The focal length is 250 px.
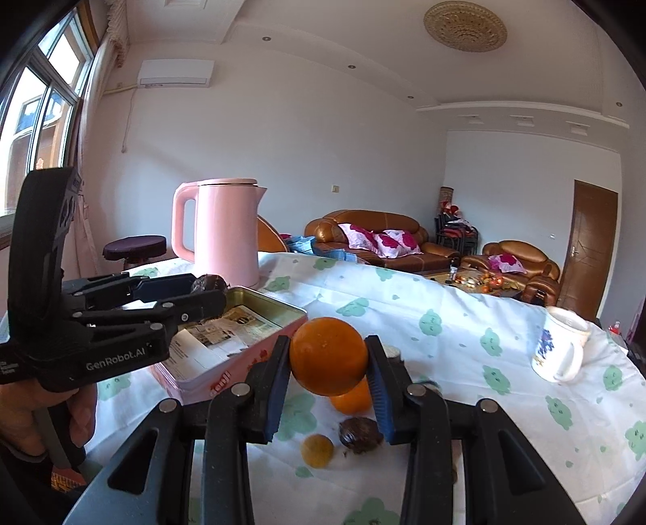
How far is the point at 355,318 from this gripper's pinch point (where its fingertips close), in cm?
30.1

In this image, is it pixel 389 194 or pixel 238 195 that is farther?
pixel 389 194

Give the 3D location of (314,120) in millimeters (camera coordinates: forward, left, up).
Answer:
(2563, 135, 1899)

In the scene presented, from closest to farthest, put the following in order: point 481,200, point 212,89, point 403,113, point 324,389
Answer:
point 324,389 < point 212,89 < point 403,113 < point 481,200

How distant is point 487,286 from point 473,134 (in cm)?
355.0

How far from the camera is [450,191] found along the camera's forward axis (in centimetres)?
407.7

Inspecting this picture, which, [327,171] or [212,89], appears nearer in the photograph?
[212,89]

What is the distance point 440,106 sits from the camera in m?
3.001

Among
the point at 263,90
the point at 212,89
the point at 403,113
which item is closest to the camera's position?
the point at 212,89

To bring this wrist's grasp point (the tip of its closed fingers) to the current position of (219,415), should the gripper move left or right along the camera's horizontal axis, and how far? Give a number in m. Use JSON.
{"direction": "left", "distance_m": 0.032}

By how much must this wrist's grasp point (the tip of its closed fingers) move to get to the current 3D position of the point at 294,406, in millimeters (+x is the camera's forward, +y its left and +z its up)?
(93, 33, -91)

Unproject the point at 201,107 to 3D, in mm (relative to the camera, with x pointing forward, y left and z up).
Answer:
(1850, 1270, 1748)

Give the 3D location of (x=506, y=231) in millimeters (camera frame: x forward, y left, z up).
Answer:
(3276, -2994, 782)

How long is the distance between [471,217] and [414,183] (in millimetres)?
1231

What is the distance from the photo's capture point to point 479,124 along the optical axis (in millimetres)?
3077

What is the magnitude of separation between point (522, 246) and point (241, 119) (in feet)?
13.336

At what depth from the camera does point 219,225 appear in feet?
1.387

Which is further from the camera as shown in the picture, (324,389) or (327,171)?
(327,171)

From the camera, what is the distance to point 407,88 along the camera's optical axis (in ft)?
8.871

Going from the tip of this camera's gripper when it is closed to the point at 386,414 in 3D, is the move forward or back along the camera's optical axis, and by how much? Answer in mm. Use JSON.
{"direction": "back", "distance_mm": 63}

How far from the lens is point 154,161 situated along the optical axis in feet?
5.870

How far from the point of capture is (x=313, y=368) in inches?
3.66

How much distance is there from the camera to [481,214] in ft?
11.895

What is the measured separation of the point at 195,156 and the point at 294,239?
1494mm

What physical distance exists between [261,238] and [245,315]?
1.119 m

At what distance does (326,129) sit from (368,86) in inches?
43.67

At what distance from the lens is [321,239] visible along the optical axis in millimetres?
2651
